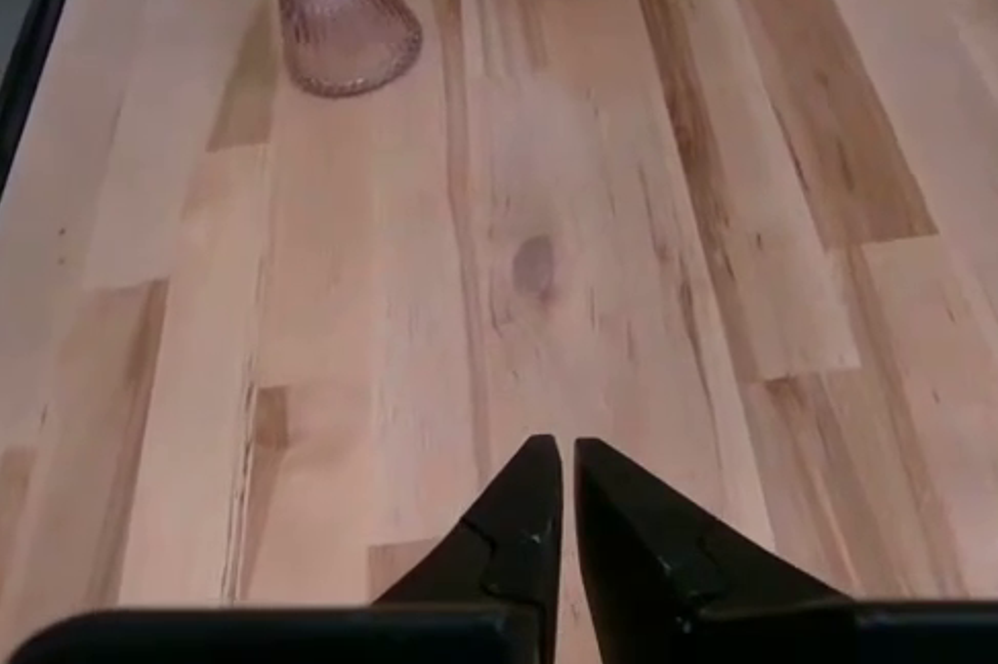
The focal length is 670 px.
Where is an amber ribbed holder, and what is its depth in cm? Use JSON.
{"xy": [351, 29], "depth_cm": 30.4}
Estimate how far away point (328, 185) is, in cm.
29.7
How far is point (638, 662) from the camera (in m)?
0.073
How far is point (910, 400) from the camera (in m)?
0.226
